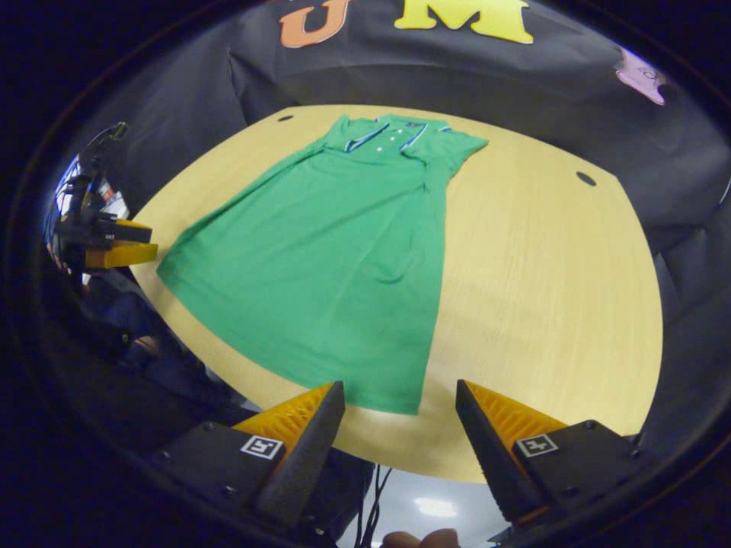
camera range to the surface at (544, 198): 287 millimeters
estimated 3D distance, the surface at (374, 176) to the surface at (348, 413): 332 millimeters
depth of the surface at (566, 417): 128 millimeters
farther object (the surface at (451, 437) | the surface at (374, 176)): the surface at (374, 176)
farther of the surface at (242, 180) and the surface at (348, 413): the surface at (242, 180)
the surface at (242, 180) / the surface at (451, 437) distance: 507 millimeters
